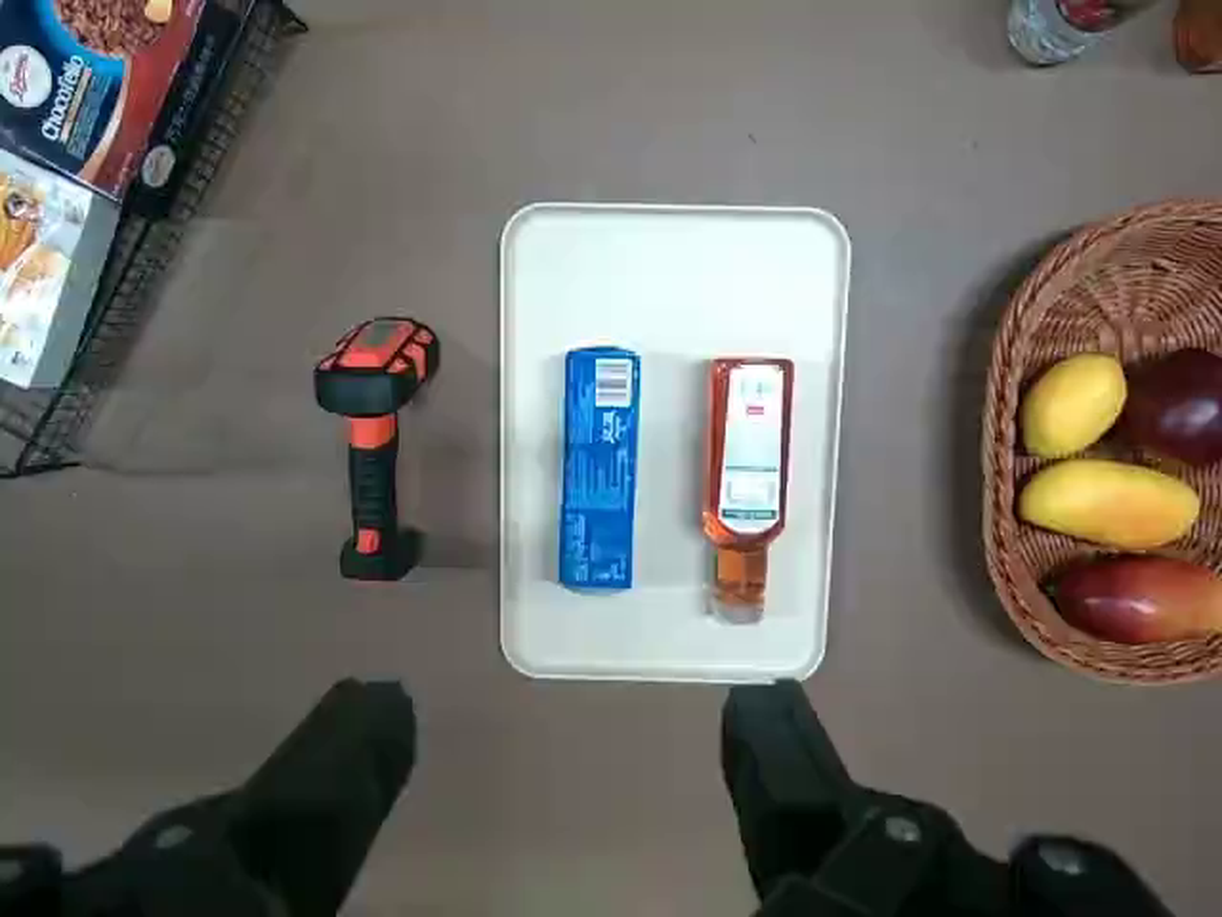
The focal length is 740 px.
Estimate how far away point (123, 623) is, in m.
0.626
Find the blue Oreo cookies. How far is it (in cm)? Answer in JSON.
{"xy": [602, 467], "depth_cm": 53.5}
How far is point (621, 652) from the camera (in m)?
0.614
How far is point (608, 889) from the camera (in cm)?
64.4
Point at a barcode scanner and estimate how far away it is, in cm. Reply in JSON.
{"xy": [377, 449], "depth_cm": 52.3}
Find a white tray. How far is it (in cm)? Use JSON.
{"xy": [671, 642], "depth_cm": 61.1}
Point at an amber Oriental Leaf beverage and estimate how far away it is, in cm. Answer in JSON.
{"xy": [747, 478], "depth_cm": 52.9}
